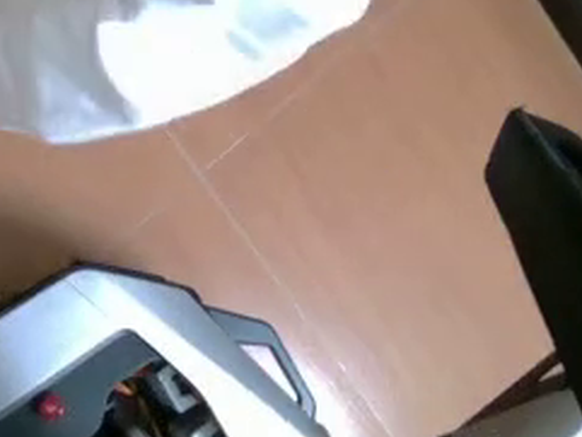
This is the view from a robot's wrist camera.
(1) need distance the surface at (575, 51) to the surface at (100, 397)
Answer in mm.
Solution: 1214 millimeters
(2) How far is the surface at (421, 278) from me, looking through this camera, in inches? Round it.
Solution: 58 inches
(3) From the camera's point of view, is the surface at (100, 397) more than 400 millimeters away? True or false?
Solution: True
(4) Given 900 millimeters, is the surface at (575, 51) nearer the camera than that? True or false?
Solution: False
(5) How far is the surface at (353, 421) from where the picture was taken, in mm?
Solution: 1372 millimeters
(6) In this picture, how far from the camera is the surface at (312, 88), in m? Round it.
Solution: 1.39 meters
